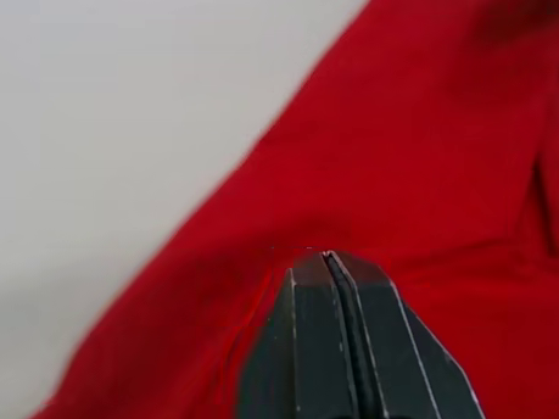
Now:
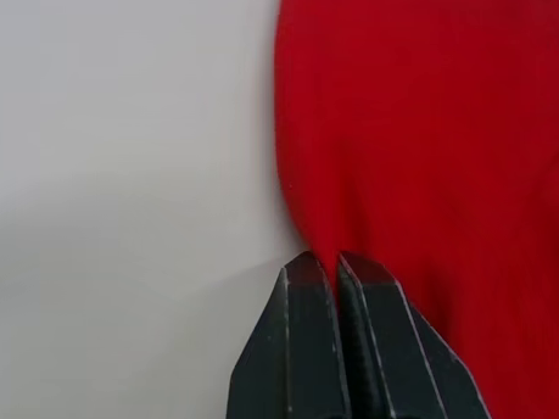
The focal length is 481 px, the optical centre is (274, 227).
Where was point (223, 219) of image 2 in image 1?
[171, 195]
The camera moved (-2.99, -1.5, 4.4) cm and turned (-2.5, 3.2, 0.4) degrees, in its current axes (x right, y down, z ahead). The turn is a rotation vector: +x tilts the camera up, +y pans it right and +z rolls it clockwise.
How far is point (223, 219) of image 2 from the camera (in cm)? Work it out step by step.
Match in image 1: (171, 195)
Lens distortion: small
With the camera's turn undone = (171, 195) rotated by (2.5, -3.2, -0.4) degrees = (142, 174)
Parallax in x = 142 − 223 = -81 px
Pixels from centre = 142 − 274 = -132 px
Depth = (focal length × move right − pixels from centre × move ahead) / parallax = (481 × (-2.99) − (-132) × 4.4) / (-81) = (-1438.19 − (-580.8)) / (-81) = -857.39 / (-81) = 10.6 cm
